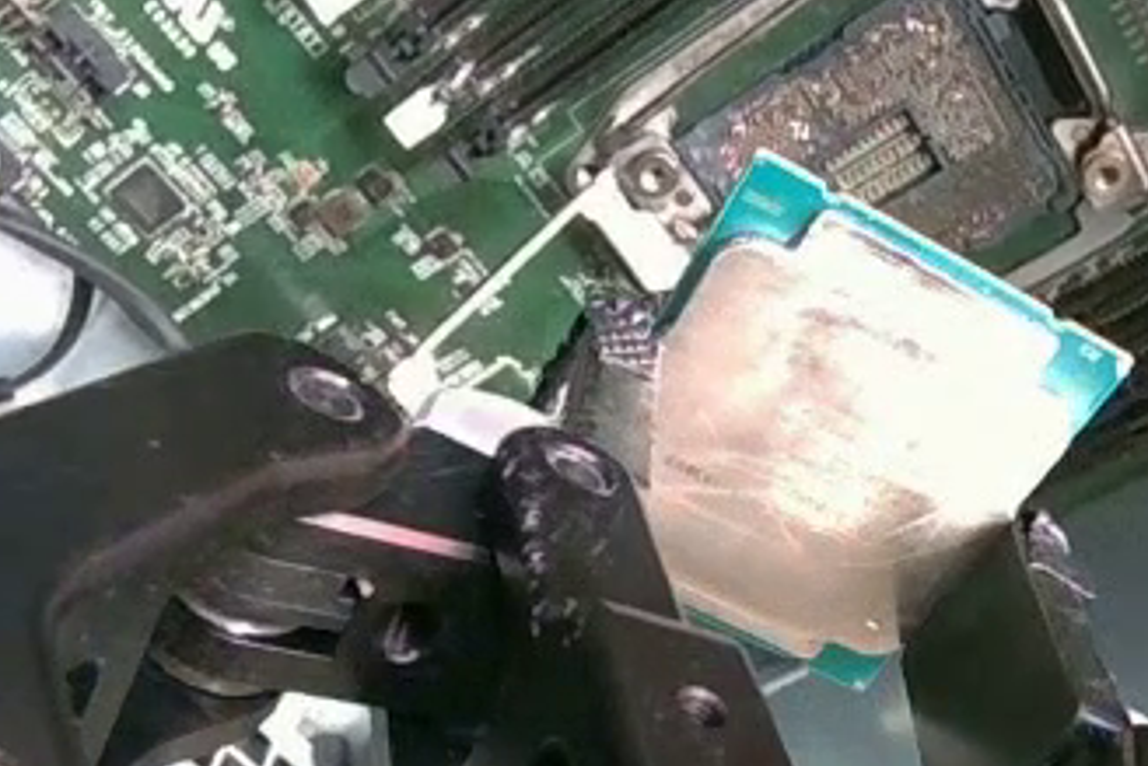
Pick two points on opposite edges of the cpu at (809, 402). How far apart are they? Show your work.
Actual size ≈ 4.2 cm
Edge pixels: (671, 295), (977, 534)
Size in pixels = √((977 − 671)² + (534 − 295)²) = 388 px
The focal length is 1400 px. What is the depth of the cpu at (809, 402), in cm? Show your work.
Distance = focal length × actual size / size in pixels = 1400 × 4.2 / 388 = 15.2 cm
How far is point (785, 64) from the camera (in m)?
0.249
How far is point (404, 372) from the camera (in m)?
0.288
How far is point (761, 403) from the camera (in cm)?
14.0
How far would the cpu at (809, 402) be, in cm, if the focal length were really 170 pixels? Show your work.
Distance = focal length × actual size / size in pixels = 170 × 4.2 / 388 = 1.8 cm
